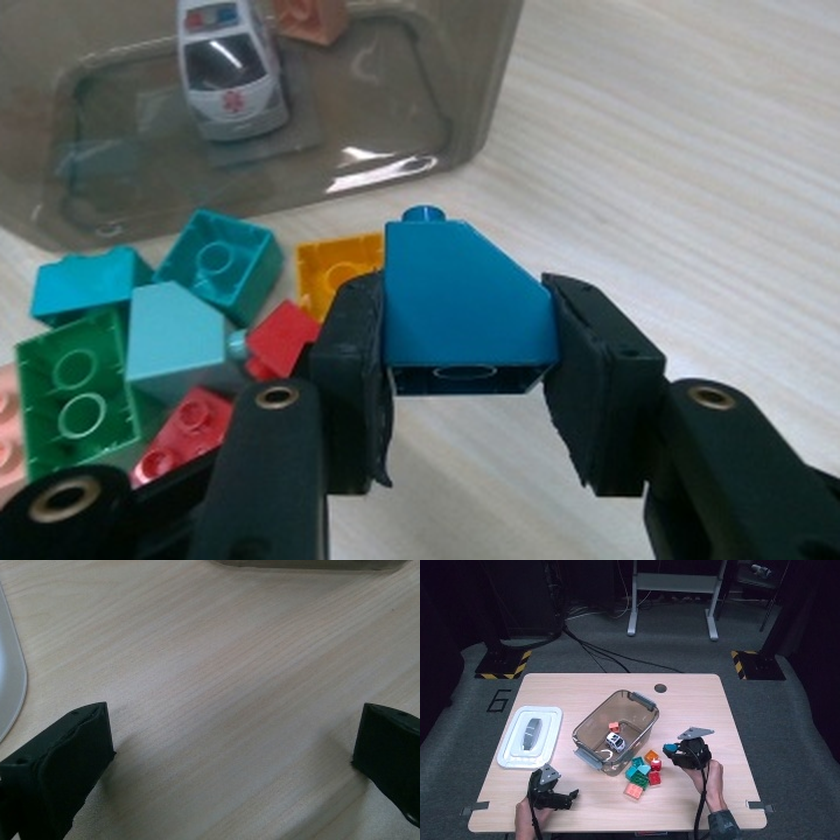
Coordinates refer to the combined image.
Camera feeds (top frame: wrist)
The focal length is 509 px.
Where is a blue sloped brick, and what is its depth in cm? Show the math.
Location: (458, 311)
Endpoints: (470, 227), (470, 393)
Size in pixels = 393 - 227 = 166 px
True size ~ 3.3 cm
Distance from the camera = focal length * true size / size in pixels = 509 * 3.3 / 166 = 10.1 cm
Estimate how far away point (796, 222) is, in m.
0.207
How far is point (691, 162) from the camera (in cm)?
22.3
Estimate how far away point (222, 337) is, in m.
0.154
